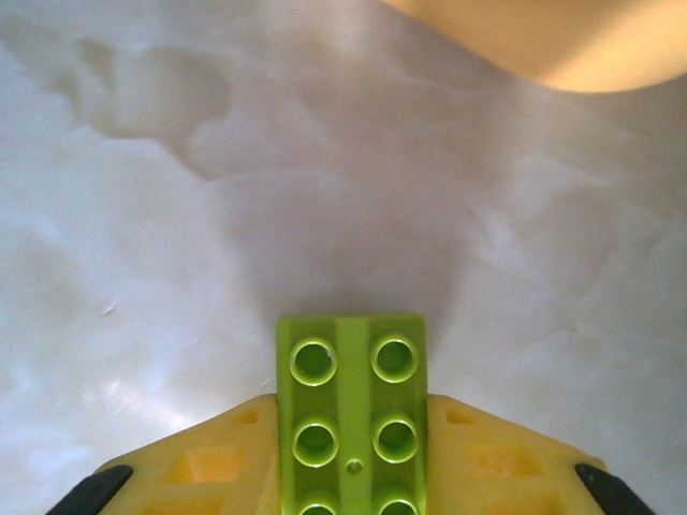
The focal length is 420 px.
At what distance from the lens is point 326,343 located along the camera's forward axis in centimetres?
8.3

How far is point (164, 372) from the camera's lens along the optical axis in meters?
0.102

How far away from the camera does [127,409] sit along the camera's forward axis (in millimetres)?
102

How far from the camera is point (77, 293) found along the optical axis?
10.2 centimetres

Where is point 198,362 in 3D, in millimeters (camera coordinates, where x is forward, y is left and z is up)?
(101, 35, -24)

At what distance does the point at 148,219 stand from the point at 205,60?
0.041m

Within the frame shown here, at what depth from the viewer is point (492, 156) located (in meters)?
0.099

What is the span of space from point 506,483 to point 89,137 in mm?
113

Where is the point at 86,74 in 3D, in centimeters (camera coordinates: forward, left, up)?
(10.1, 6.2, 4.6)

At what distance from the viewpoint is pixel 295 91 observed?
0.100 meters

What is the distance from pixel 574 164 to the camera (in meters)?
0.099

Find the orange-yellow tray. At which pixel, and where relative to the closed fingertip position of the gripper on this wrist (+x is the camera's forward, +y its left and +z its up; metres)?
(537,44), offset (-0.002, -0.042, 0.083)

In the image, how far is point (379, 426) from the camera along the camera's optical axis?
8.2cm

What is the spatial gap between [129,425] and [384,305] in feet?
0.225

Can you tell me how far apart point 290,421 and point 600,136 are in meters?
0.095
